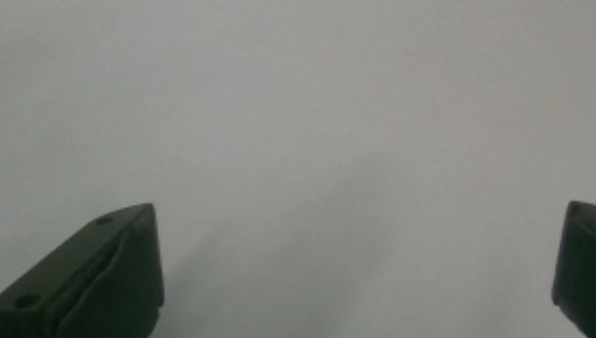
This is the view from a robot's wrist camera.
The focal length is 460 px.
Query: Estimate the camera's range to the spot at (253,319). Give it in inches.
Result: Its depth is about 4.7 inches.
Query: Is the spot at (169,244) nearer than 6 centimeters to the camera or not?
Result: No.
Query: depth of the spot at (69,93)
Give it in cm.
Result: It's 13.6 centimeters away.
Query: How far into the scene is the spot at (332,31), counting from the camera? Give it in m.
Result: Somewhere near 0.176 meters.
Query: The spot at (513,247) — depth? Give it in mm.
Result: About 154 millimeters from the camera.
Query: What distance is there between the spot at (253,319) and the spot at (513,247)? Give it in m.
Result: Somewhere around 0.092 meters.
